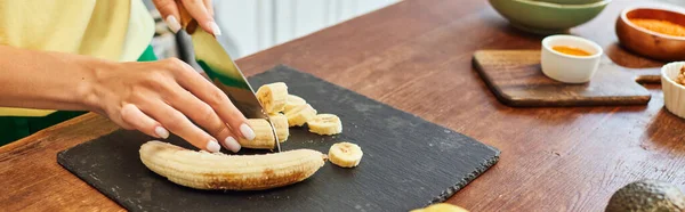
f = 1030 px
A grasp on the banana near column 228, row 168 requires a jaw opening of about 3.0 centimetres.
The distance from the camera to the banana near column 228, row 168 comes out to 95.7 centimetres.
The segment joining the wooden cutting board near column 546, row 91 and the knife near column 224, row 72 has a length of 37.9 centimetres.
